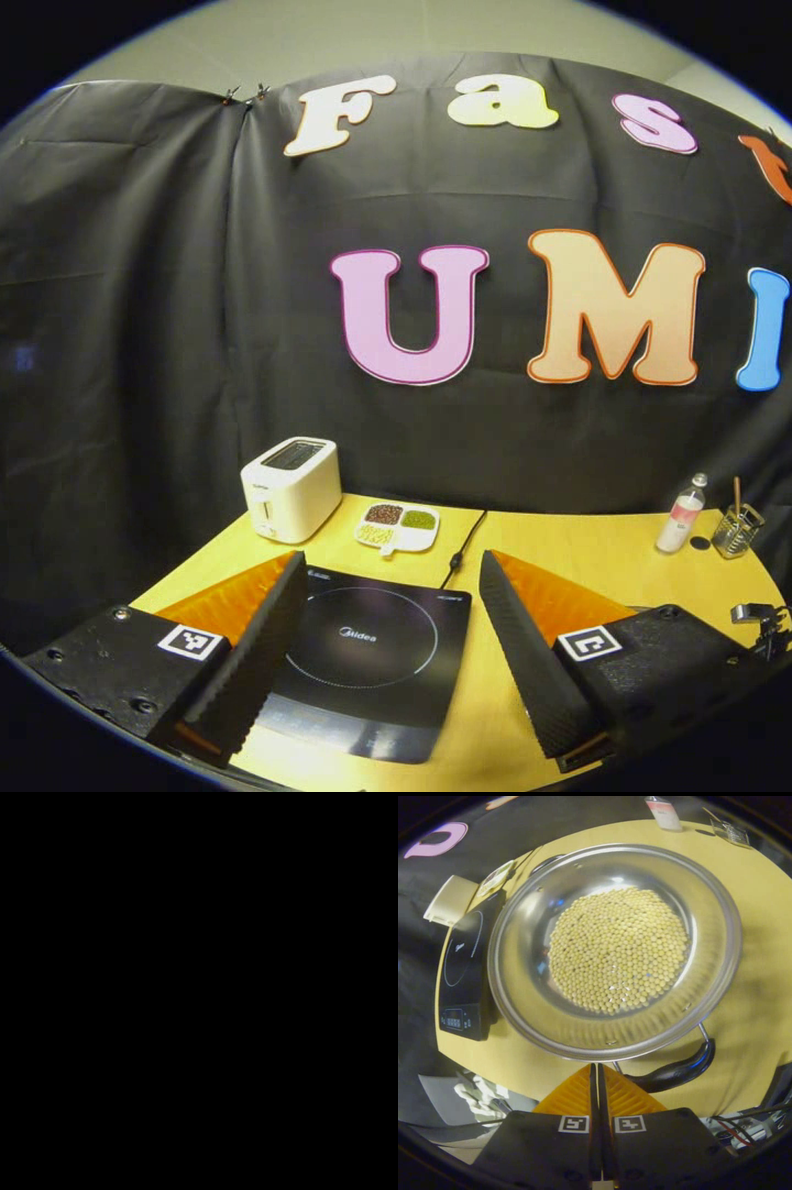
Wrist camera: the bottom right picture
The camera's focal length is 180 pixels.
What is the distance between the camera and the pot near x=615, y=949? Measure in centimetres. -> approximately 21.2 cm
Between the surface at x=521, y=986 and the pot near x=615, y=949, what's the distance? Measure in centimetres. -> approximately 13.4 cm
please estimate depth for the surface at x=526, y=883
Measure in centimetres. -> approximately 19.4 cm
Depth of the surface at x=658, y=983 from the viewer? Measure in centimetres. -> approximately 18.6 cm
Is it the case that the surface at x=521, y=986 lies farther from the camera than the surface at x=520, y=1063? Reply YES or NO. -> NO
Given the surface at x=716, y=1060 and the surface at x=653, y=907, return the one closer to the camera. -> the surface at x=716, y=1060
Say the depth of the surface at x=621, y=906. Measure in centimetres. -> approximately 21.3 cm
